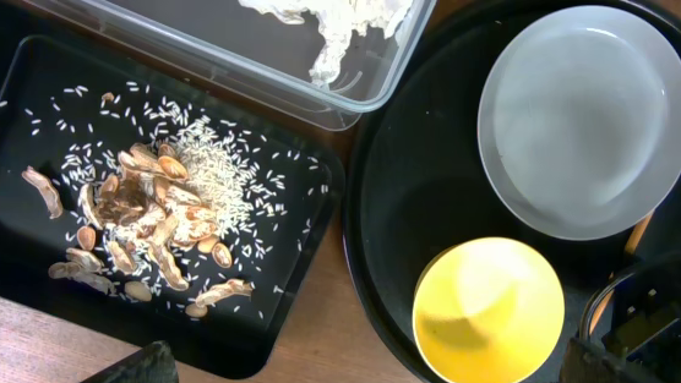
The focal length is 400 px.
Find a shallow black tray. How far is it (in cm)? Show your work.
Location: (222, 343)
Opposite edges: (82, 323), (188, 86)
Apparent size = √((188 − 82)² + (323 − 86)²) = 260 px
Real size ≈ 19.4 cm
Distance = focal length × real size / apparent size = 400 × 19.4 / 260 = 29.8 cm
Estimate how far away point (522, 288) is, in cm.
33.2
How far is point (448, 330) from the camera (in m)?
0.343
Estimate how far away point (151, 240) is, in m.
0.305
